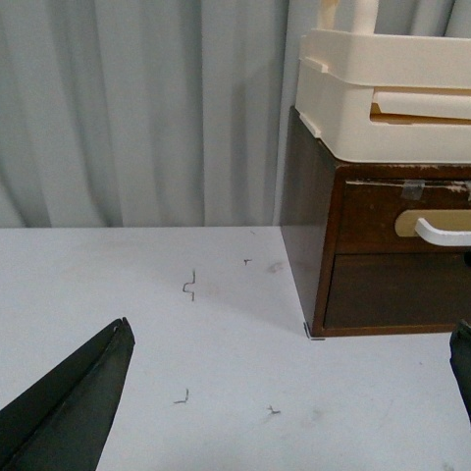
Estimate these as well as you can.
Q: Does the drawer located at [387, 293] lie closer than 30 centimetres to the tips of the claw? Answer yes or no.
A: No.
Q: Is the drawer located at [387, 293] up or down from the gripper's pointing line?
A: Down.
